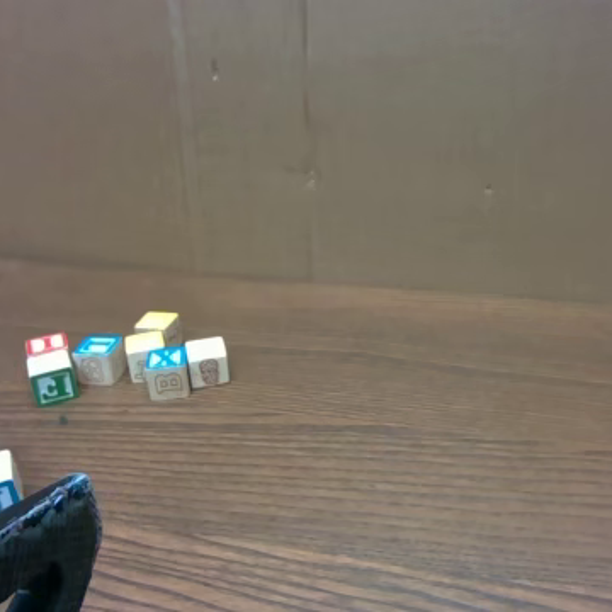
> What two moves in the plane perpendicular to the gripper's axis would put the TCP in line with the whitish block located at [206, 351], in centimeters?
13 centimeters left, 15 centimeters down
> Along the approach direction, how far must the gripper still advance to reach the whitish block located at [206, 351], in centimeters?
32 centimeters
